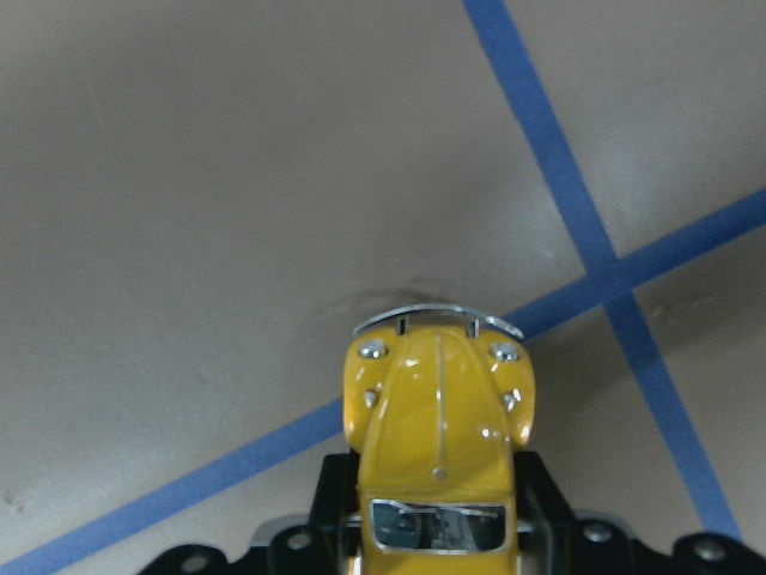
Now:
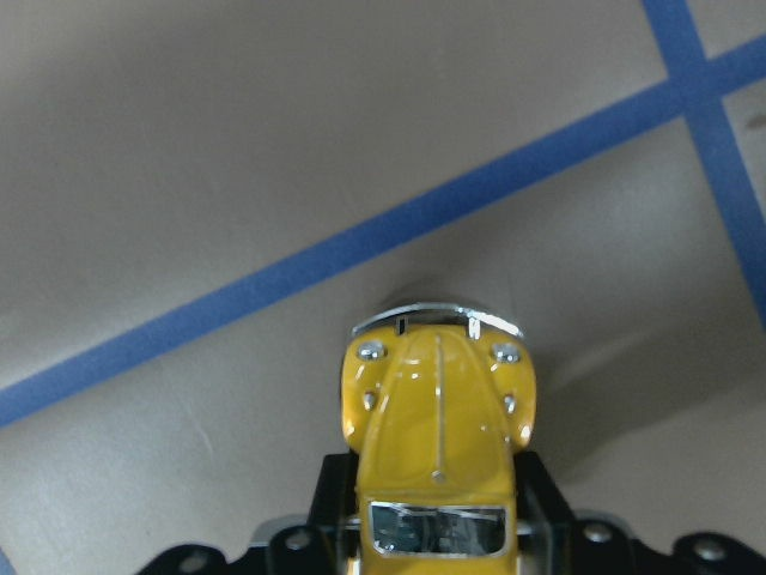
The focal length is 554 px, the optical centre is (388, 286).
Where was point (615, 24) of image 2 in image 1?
[545, 237]
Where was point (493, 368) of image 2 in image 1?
moved
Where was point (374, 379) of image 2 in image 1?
moved
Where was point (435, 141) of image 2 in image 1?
hidden
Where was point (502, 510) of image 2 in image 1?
moved
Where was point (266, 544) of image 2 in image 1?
on the gripper
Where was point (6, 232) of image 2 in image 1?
[26, 425]
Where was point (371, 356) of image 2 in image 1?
moved
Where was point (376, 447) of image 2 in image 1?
moved
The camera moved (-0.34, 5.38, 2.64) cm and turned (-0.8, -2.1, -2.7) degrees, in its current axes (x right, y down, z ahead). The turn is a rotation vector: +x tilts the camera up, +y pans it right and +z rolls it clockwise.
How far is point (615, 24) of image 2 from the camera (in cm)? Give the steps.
Same point in image 1: (545, 237)
Lens distortion: small
With the camera's turn undone = (545, 237) rotated by (0.8, 2.1, 2.7) degrees = (570, 237)
Parallax in y = 237 - 24 = 213 px
Pixels from centre = 237 - 286 = -49 px
Depth = (focal length * move down - pixels from centre * move ahead) / parallax = (554 * 5.38 - (-49) * 2.64) / 213 = (2980.52 - (-129.36)) / 213 = 3109.88 / 213 = 14.6 cm
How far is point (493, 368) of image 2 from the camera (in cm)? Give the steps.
Same point in image 1: it moved, so can't triangulate
Depth ≈ 14.8 cm
